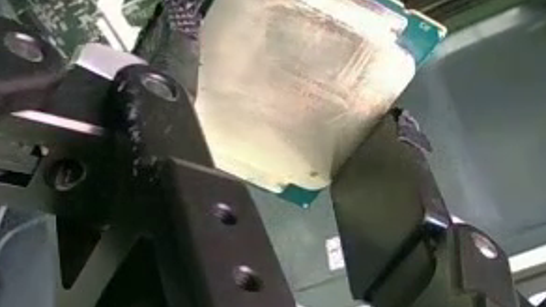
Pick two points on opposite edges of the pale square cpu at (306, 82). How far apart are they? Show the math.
Physical size ≈ 4.1 cm
Endpoints: (201, 25), (377, 120)
Size in pixels = sqrt((377 - 201)^2 + (120 - 25)^2) = 200 px
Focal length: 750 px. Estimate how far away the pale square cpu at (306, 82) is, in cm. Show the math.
Depth = focal length * physical size / size in pixels = 750 * 4.1 / 200 = 15.4 cm
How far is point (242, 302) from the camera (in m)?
0.07
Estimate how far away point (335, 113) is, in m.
0.15
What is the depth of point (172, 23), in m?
0.14
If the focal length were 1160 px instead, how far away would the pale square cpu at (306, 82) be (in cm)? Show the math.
Depth = focal length * physical size / size in pixels = 1160 * 4.1 / 200 = 23.8 cm
